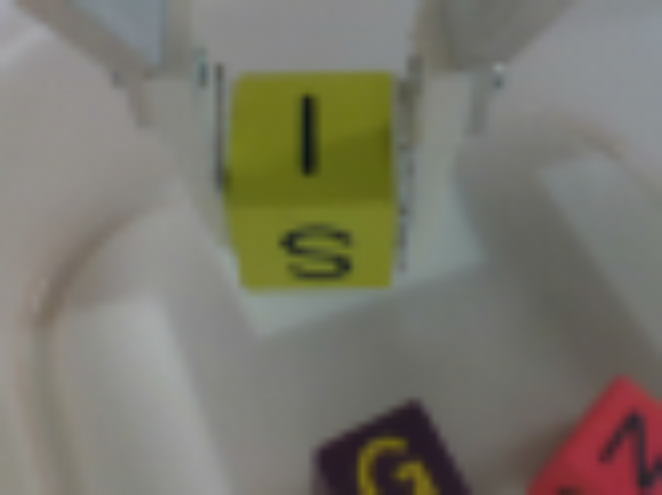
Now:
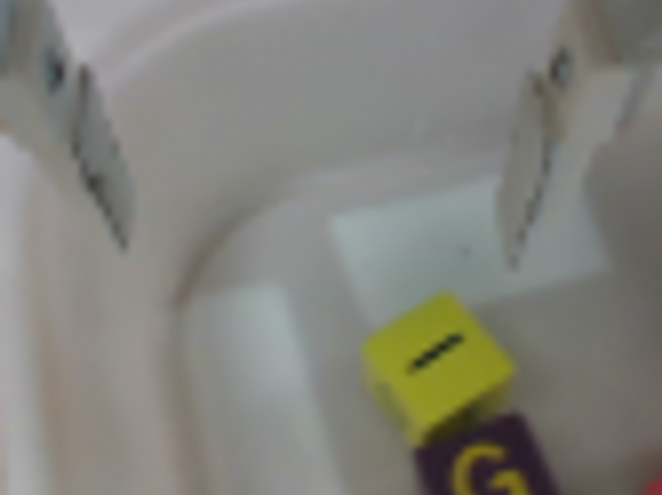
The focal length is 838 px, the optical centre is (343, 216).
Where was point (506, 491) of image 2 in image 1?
[410, 482]
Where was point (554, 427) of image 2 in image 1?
[447, 418]
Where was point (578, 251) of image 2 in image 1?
[456, 244]
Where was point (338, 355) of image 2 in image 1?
[222, 363]
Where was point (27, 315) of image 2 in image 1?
out of view
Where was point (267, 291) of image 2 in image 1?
[139, 301]
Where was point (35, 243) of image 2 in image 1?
out of view
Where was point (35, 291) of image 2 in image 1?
out of view
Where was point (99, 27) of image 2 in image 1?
out of view
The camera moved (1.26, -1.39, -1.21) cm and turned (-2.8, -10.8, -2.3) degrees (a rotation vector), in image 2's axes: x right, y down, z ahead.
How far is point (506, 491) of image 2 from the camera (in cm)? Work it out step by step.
Same point in image 1: (410, 482)
Lens distortion: small
Without the rotation = (410, 482) rotated by (2.8, 10.8, 2.3) degrees = (561, 451)
Disparity in x = 561 - 506 = 55 px
Pixels from centre = 561 - 343 = 218 px
Depth = (focal length * move right - pixels from centre * move ahead) / disparity = (838 * 1.26 - 218 * (-1.21)) / 55 = (1055.88 - (-263.78)) / 55 = 1319.66 / 55 = 24.0 cm
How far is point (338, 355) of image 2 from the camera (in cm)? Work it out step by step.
Same point in image 1: (222, 363)
Lens distortion: small
Without the rotation = (222, 363) rotated by (2.8, 10.8, 2.3) degrees = (376, 318)
Disparity in x = 376 - 338 = 38 px
Pixels from centre = 376 - 343 = 33 px
Depth = (focal length * move right - pixels from centre * move ahead) / disparity = (838 * 1.26 - 33 * (-1.21)) / 38 = (1055.88 - (-39.93)) / 38 = 1095.81 / 38 = 28.8 cm
